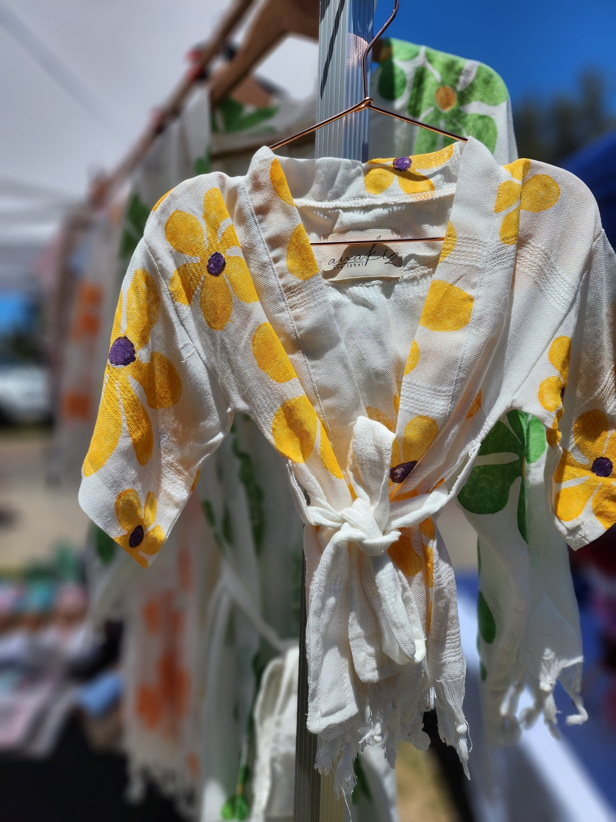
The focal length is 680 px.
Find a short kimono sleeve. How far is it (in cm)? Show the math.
Position in the image: (150, 417)
Opposite edges: (140, 563), (145, 245)
Span in the image = sqrt((145 - 140)^2 + (563 - 245)^2) = 318 px
Physical span ≈ 22.2 cm
Depth = focal length * physical span / span in the image = 680 * 22.2 / 318 = 47.5 cm
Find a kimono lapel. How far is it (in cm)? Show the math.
Position in the image: (454, 335)
Opposite edges: (422, 491), (491, 155)
Span in the image = sqrt((491 - 422)^2 + (491 - 155)^2) = 343 px
Physical span ≈ 23.3 cm
Depth = focal length * physical span / span in the image = 680 * 23.3 / 343 = 46.2 cm
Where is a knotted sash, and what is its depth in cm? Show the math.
Position in the image: (374, 613)
Opposite edges: (361, 416), (391, 761)
Span in the image = sqrt((391 - 361)^2 + (761 - 416)^2) = 346 px
Physical span ≈ 22.5 cm
Depth = focal length * physical span / span in the image = 680 * 22.5 / 346 = 44.2 cm
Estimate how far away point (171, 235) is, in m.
0.474
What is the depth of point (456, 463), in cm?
47.2
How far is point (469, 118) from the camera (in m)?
0.613
